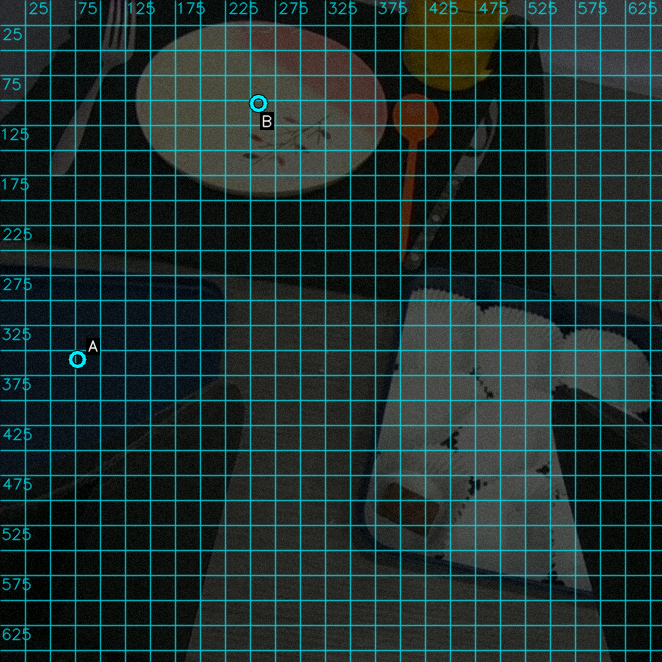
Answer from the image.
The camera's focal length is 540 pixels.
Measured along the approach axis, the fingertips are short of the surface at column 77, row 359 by 5 in.
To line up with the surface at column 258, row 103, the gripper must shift left.
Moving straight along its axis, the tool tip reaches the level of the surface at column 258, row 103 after 14 in.
